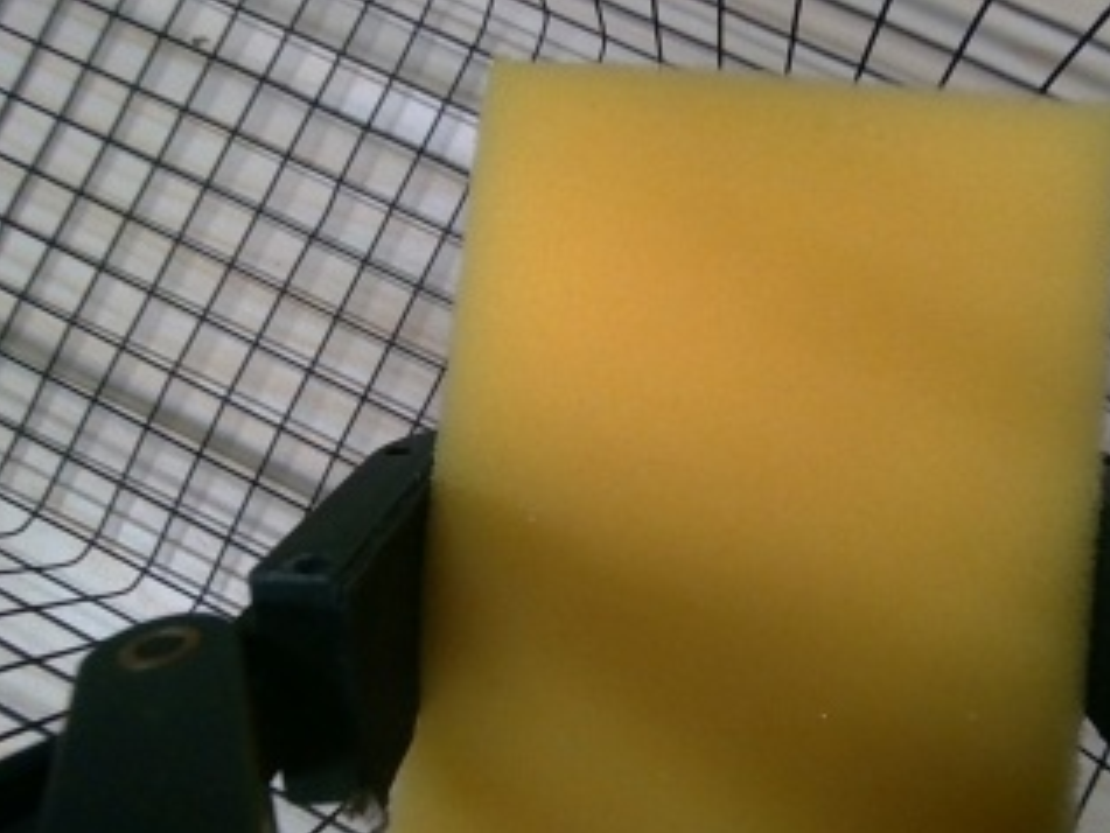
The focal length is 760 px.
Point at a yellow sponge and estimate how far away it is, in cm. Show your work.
Pixel: (779, 456)
Edges: (439, 445), (1096, 496)
Span in the image = sqrt((1096 - 439)^2 + (496 - 445)^2) = 659 px
Physical span: about 6.7 cm
Distance from the camera = focal length * physical span / span in the image = 760 * 6.7 / 659 = 7.7 cm
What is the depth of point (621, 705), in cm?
7.8
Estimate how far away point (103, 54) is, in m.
0.167
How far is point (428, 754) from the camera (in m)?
0.080
